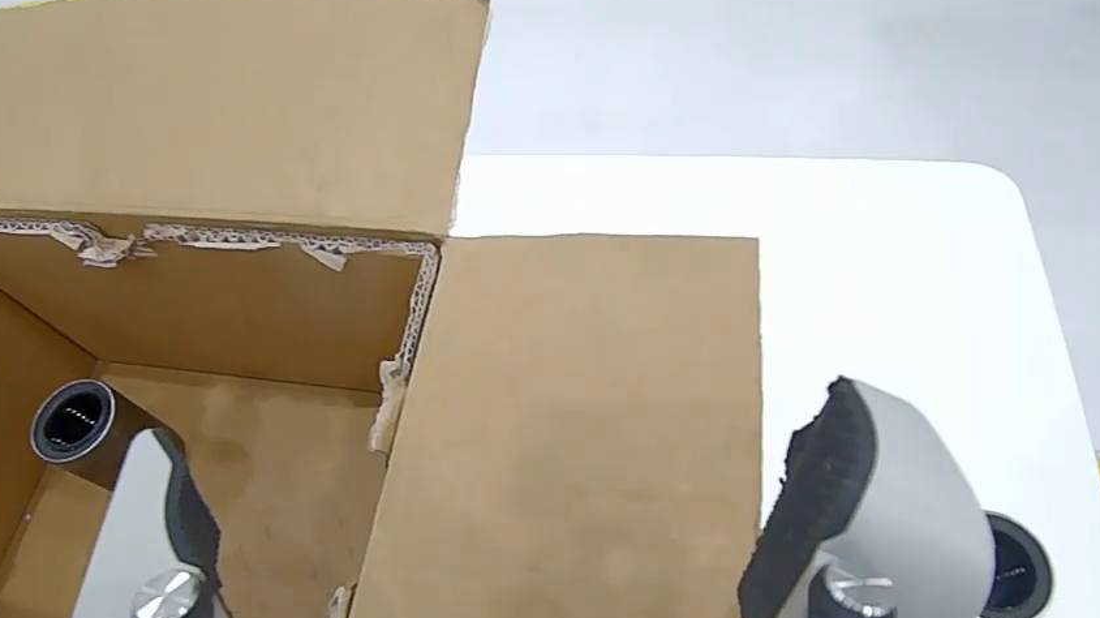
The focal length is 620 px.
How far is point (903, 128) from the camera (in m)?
1.265
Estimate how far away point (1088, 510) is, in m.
0.328
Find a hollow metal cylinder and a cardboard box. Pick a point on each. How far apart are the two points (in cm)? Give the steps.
Hollow metal cylinder: pixel (82, 430), depth ≈ 35.4 cm
Cardboard box: pixel (198, 201), depth ≈ 27.2 cm
Difference in the image plane ≈ 15.5 cm
Depth difference = 35.4 − 27.2 = 8.2 cm
Total distance = √(difference in the image plane² + depth difference²) = √(15.5² + 8.2²) = 17.5 cm
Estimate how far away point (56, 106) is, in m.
0.295
